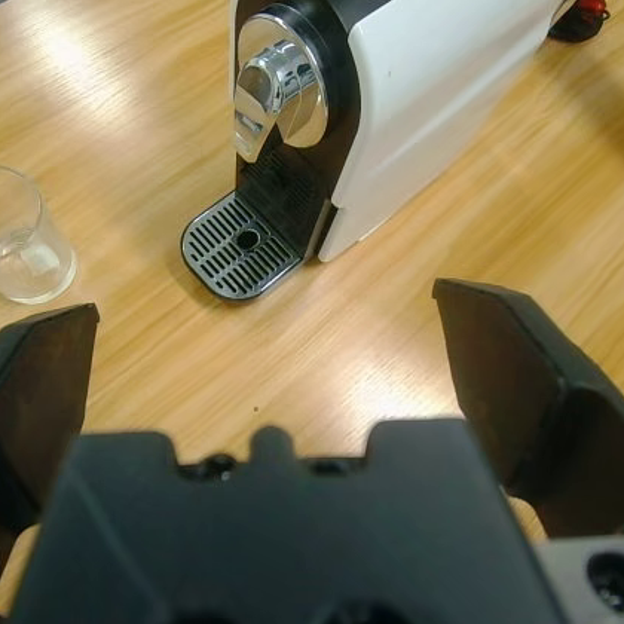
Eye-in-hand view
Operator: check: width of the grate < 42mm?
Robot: no
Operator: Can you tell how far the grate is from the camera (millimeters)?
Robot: 358
